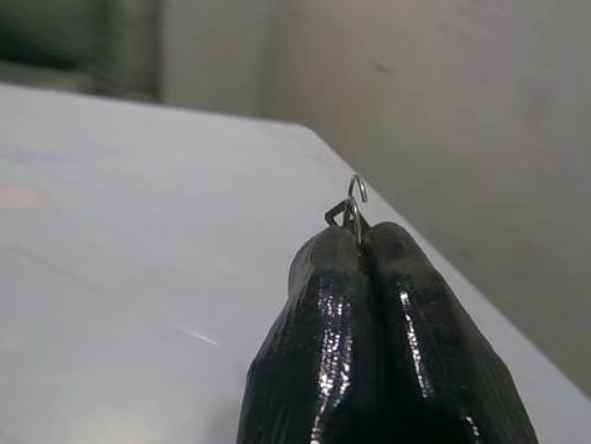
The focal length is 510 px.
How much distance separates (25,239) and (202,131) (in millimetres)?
506

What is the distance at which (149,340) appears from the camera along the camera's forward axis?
11.84 inches

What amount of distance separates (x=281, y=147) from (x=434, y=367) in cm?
76.6

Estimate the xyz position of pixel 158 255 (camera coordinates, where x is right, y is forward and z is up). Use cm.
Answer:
(-10.4, 38.8, -2.6)

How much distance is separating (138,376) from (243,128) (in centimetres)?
62.4

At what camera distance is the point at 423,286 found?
2.82 inches

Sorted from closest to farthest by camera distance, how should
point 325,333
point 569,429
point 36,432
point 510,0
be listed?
point 325,333 → point 36,432 → point 569,429 → point 510,0

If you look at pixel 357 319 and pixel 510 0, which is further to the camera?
pixel 510 0

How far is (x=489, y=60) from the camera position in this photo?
0.767 meters

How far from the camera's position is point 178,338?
1.005ft

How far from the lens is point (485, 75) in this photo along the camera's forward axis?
30.31 inches

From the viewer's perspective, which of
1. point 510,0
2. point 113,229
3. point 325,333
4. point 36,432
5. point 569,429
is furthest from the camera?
point 510,0

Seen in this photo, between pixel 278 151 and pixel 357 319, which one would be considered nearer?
pixel 357 319

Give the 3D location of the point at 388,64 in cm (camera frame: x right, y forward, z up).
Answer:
(16.8, 90.3, 28.4)

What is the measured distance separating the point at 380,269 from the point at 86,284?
303 mm

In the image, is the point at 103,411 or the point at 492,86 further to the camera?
the point at 492,86

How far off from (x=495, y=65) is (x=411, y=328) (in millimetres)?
799

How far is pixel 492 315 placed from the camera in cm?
41.1

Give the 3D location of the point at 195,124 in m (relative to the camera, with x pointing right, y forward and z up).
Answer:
(-0.169, 0.866, 0.165)

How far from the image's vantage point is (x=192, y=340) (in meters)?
0.307

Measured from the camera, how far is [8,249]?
1.177 feet

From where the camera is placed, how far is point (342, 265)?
7.7 cm

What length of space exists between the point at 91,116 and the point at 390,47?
53.1 centimetres
